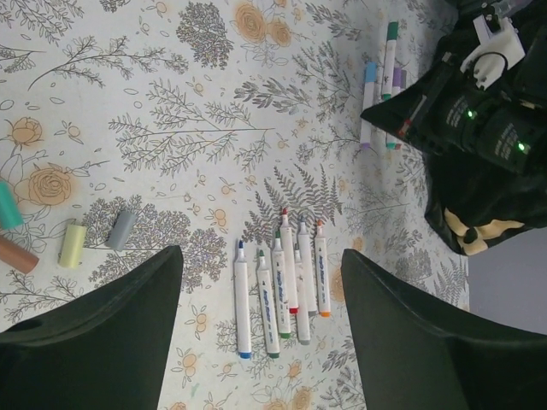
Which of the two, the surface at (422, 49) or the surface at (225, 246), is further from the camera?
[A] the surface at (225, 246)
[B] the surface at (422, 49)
B
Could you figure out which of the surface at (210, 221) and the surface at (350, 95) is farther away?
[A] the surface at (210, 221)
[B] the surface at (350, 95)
B
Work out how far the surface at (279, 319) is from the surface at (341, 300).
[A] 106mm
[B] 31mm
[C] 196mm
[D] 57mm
A
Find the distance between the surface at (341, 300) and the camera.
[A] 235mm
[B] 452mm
B
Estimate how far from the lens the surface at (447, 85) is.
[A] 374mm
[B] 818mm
A
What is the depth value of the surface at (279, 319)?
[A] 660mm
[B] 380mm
B
